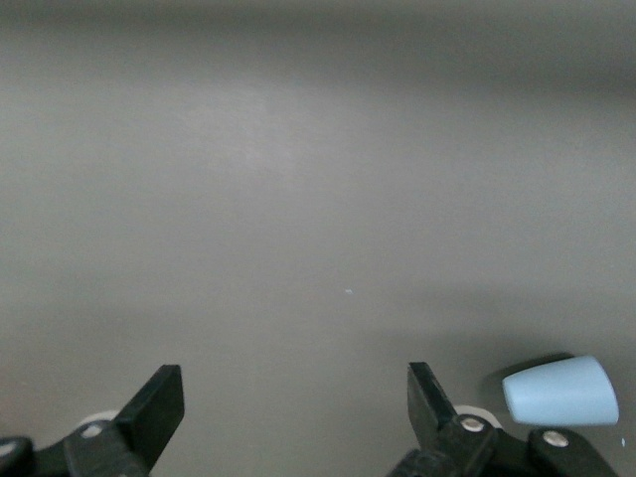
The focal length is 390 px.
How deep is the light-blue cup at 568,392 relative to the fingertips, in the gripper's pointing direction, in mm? 270 millimeters along the approach axis.
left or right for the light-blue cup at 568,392 right
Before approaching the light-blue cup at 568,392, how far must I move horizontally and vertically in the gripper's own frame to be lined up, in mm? Move 299 millimeters to the right and 136 millimeters down.
